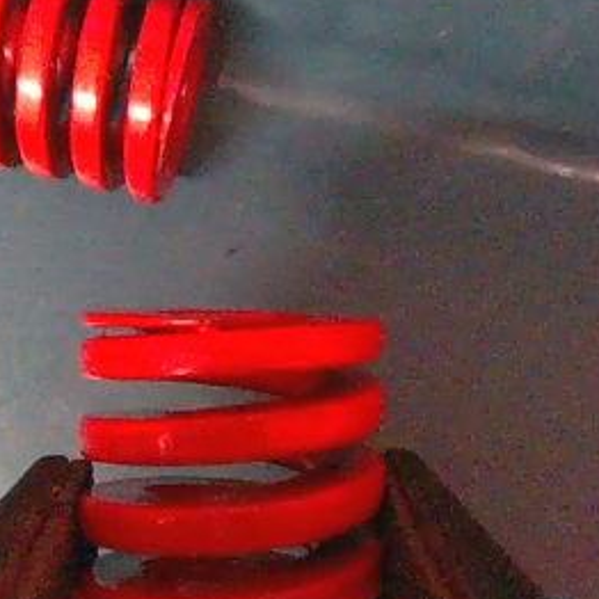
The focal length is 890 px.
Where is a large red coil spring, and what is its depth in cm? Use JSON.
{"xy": [225, 595], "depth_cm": 7.6}
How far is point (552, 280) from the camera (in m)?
0.134
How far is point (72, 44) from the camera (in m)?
0.116
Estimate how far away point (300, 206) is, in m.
0.135
